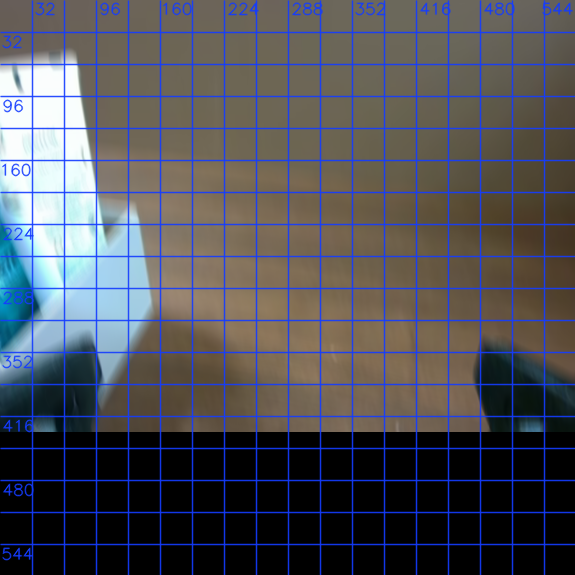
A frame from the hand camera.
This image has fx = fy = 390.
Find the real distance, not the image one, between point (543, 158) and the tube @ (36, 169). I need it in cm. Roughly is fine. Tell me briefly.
About 59cm, straight-line.

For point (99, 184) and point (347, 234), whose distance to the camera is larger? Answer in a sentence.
Point (99, 184) is further.

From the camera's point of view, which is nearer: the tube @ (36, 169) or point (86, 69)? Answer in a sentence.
The tube @ (36, 169) is nearer.

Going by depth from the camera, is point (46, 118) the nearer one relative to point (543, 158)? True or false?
true

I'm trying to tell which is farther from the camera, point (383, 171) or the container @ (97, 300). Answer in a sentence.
It's point (383, 171).

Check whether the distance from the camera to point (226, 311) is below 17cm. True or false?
false

